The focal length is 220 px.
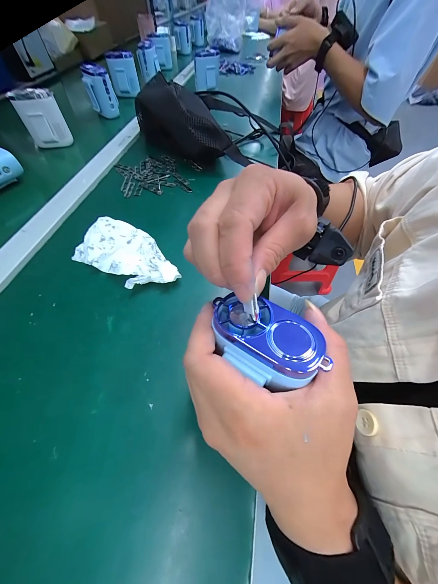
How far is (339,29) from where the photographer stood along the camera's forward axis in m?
0.51

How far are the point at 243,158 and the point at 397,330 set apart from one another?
1.120 ft

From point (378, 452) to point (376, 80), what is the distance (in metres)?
0.69

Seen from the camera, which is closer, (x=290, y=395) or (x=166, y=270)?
(x=290, y=395)

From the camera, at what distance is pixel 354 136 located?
0.65 m

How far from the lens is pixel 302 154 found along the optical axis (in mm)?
747

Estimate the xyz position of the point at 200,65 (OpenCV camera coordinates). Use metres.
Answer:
(-0.048, -0.582, 0.560)

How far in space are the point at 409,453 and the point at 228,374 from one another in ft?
0.37

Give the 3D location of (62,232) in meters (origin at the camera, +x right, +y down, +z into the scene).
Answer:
(-0.219, -0.084, 0.305)

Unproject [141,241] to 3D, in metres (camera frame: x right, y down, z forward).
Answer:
(-0.097, -0.064, 0.271)

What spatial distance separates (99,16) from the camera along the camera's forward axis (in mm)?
932

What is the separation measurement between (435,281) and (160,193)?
351mm

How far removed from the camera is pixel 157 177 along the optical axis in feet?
1.23

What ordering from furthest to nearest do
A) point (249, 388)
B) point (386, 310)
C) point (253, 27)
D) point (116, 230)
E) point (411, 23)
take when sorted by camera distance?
point (253, 27)
point (411, 23)
point (116, 230)
point (386, 310)
point (249, 388)

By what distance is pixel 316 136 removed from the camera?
711 millimetres

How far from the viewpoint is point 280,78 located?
0.72 metres

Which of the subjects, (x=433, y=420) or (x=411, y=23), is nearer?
(x=433, y=420)

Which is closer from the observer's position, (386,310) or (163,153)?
(386,310)

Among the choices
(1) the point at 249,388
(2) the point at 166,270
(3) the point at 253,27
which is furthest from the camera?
(3) the point at 253,27

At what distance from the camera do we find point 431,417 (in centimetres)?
12.3

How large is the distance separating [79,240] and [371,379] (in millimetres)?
360

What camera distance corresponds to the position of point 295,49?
0.56 meters

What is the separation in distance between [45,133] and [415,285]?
2.006 feet
